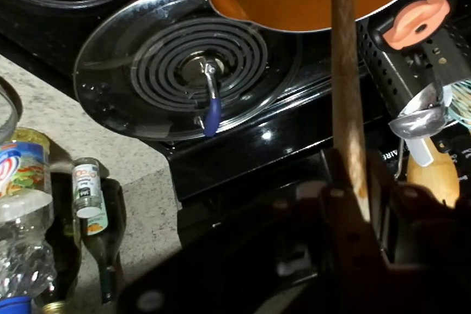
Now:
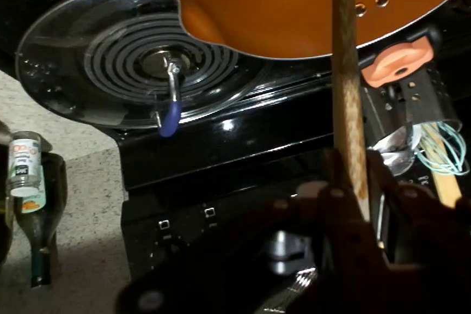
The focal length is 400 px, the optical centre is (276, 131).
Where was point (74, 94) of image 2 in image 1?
[125, 111]
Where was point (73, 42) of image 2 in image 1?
[120, 60]
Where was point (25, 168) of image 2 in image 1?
[87, 190]
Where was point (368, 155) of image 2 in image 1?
on the gripper
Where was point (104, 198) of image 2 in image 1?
[160, 215]
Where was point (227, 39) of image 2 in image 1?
[252, 15]
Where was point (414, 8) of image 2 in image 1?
out of view
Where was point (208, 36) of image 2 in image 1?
[234, 13]
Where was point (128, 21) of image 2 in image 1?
[165, 30]
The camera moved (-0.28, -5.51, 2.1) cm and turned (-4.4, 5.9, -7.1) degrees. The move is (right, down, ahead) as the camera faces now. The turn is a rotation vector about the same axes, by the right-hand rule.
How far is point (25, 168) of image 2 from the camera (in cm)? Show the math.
Same point in image 1: (87, 190)
Lens distortion: small
Corrected for the turn = (87, 190) rotated by (4.4, -5.9, 7.1) degrees = (31, 134)
Shift in y = 134 - 168 = -34 px
Pixels from centre = 134 - 131 = 3 px
Depth = (focal length * move down - pixels from centre * move ahead) / shift = (400 * (-5.51) - 3 * 2.1) / (-34) = (-2204 - 6.3) / (-34) = -2210.3 / (-34) = 65.0 cm
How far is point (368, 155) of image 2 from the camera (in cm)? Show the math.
Same point in image 1: it moves with the camera, so can't triangulate
Depth by eye ≈ 16.1 cm
